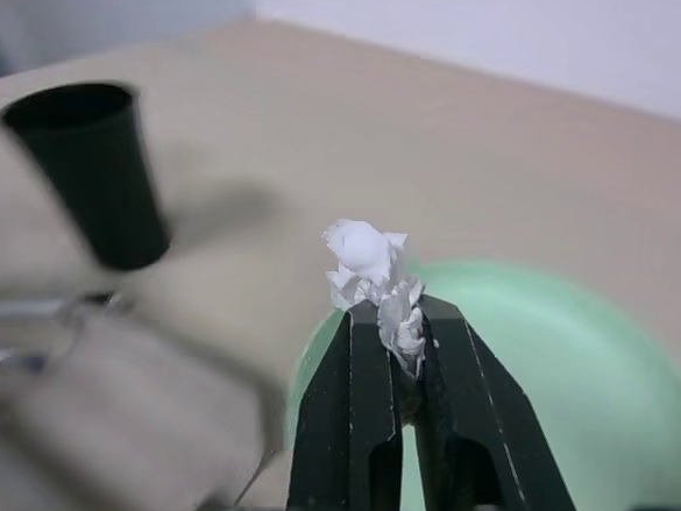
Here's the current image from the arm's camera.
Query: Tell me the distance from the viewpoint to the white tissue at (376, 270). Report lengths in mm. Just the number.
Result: 89
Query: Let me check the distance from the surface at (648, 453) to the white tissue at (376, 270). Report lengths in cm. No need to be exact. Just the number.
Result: 21
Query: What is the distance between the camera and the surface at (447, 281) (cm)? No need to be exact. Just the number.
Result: 29
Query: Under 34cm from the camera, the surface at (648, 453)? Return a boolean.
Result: true
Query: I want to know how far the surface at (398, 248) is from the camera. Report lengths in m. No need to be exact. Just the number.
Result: 0.09
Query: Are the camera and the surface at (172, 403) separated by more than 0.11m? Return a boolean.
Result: true
